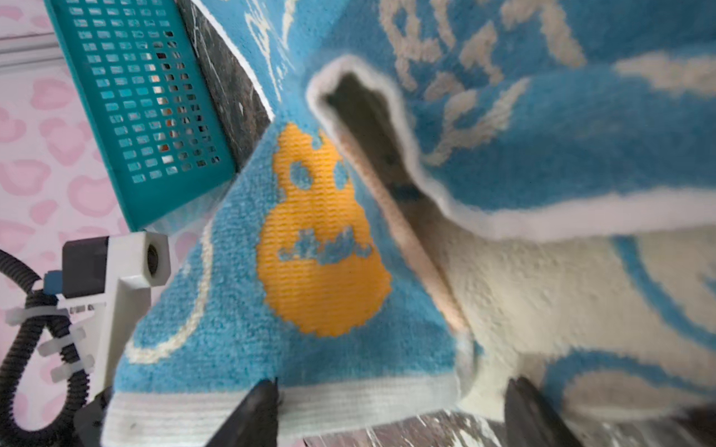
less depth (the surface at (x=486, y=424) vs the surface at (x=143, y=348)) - the surface at (x=143, y=348)
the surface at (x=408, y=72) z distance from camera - 0.099 m
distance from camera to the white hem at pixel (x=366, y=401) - 0.106 m
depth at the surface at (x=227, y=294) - 0.104 m
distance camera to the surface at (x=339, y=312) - 0.108 m
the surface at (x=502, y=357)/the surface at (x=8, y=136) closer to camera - the surface at (x=502, y=357)
